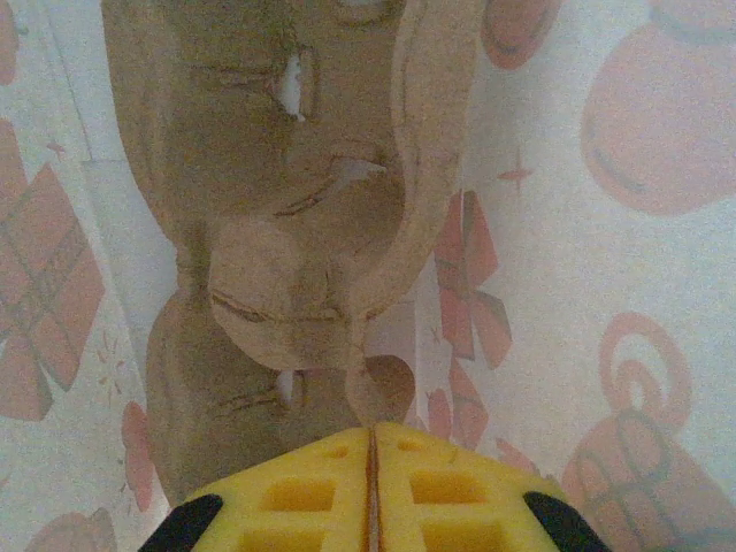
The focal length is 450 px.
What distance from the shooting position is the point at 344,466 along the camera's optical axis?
0.072 meters

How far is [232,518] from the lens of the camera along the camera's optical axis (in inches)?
2.30

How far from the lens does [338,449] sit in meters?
0.079

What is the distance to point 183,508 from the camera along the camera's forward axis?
6.0 cm

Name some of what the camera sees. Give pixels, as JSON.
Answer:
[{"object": "brown pulp cup tray", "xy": [288, 207]}]

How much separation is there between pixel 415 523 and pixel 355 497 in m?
0.010

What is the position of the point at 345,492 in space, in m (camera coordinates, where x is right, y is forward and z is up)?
(-0.003, 0.065, -0.031)

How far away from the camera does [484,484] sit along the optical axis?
6.7cm

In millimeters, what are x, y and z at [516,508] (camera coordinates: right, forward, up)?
(20, 59, -31)

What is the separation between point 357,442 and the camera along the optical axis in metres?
0.081

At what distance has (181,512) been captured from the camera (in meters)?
0.060

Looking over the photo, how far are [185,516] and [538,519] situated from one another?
0.150 ft

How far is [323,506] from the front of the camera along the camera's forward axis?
7.0cm
